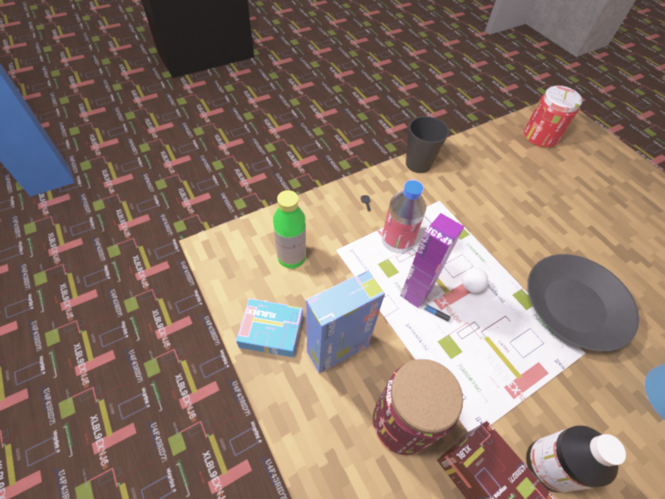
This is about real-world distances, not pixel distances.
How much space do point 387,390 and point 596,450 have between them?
0.234 m

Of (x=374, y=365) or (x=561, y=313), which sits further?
(x=561, y=313)

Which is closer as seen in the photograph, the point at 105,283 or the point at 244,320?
the point at 244,320

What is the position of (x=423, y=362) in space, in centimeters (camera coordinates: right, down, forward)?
(10.6, 13.2, 47.7)

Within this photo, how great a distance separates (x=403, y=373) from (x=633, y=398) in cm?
41.0

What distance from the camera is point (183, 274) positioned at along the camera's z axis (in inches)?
61.83

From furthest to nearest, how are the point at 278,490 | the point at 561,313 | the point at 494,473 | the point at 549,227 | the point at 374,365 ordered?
the point at 278,490, the point at 549,227, the point at 561,313, the point at 374,365, the point at 494,473

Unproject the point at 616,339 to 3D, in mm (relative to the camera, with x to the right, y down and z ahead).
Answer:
(450, 143, 647)

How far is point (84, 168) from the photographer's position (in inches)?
73.10

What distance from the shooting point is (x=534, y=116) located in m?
0.897

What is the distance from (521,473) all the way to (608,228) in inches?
21.55

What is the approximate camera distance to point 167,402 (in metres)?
1.307

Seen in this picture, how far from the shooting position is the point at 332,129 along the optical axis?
2088mm

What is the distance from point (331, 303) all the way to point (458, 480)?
11.23 inches

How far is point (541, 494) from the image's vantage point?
1.543 ft

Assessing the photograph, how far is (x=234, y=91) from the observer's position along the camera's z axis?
2.228 meters

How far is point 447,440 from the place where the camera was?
22.47 inches
